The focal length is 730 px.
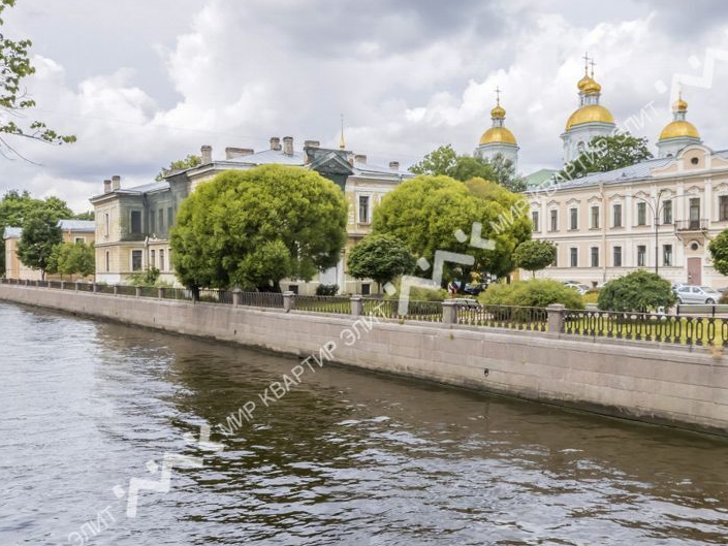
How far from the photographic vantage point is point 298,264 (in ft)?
109

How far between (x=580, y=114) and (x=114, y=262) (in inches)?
1826

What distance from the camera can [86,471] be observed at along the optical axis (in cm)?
1304

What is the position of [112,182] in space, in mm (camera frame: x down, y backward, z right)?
(-8586, -70482, -23491)

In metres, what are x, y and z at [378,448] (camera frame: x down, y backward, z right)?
(3.36, -14.11, 0.30)

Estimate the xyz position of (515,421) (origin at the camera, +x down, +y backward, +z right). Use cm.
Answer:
(331, -1613, 340)

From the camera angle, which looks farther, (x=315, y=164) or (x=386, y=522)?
(x=315, y=164)

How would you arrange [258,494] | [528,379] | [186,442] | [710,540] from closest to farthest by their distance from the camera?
[710,540] < [258,494] < [186,442] < [528,379]

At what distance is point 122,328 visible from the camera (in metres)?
43.0

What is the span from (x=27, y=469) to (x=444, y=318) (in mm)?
12010

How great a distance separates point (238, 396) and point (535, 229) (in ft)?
127

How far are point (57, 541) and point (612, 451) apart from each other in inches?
362

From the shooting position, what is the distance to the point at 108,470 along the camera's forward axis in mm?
13083

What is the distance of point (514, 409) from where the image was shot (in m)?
17.4

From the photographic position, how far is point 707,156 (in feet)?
145

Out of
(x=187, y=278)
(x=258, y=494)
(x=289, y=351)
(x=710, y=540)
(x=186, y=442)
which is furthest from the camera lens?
(x=187, y=278)

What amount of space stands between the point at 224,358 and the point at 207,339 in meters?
6.71

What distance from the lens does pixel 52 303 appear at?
6185 cm

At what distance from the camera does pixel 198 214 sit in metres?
34.0

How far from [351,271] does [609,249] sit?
84.7 feet

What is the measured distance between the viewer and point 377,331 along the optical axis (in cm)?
2398

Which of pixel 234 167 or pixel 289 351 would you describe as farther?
pixel 234 167

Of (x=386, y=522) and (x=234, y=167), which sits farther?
(x=234, y=167)
